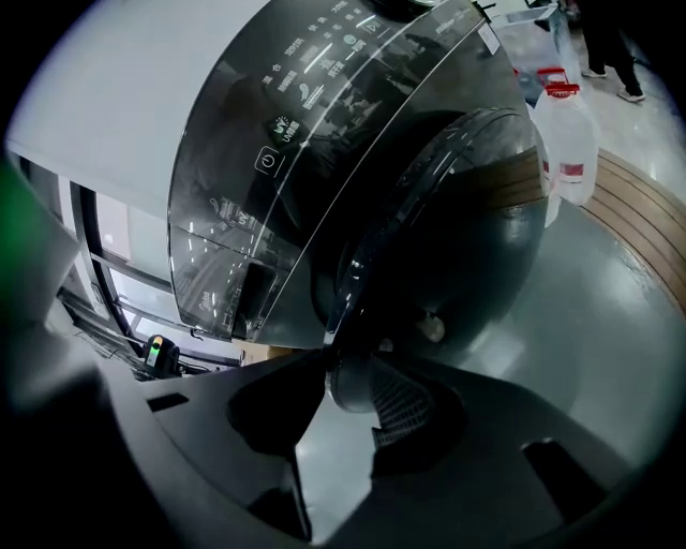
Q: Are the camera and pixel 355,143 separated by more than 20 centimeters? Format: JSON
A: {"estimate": false}
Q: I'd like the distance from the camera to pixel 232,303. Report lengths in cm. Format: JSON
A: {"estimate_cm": 18}
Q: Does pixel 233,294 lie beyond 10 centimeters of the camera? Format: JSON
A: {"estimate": true}
